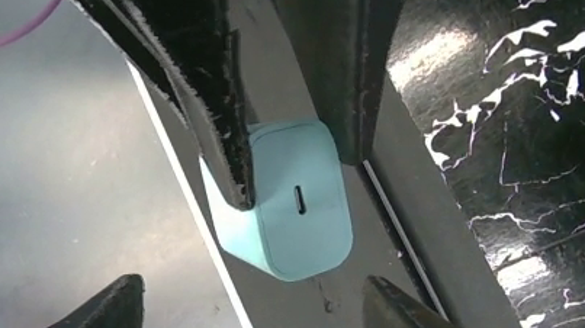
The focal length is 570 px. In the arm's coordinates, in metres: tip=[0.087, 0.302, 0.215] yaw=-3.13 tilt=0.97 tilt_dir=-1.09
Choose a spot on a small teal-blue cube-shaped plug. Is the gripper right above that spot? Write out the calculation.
Small teal-blue cube-shaped plug: at (296, 234)
Spot straight below the gripper: (267, 280)
Error right in the picture ≈ 0.007 m
Error up in the picture ≈ 0.013 m
Picture right, in the arm's axes = (cos(yaw), sin(yaw)) = (cos(-3.13), sin(-3.13)) = (-1.000, -0.012)
Picture up, in the arm's axes = (-sin(yaw), cos(yaw)) = (0.012, -1.000)
Move = error right × picture right + error up × picture up = 0.007 × (-1.000, -0.012) + 0.013 × (0.012, -1.000) = (-0.007, -0.013) m
New position = tip + move = (0.087, 0.302) + (-0.007, -0.013) = (0.080, 0.289) m
Distance to move = √((-0.007)² + (-0.013)²) = 0.015 m
Lined up (within 0.02 m)? 0.015 < 0.02, so yes
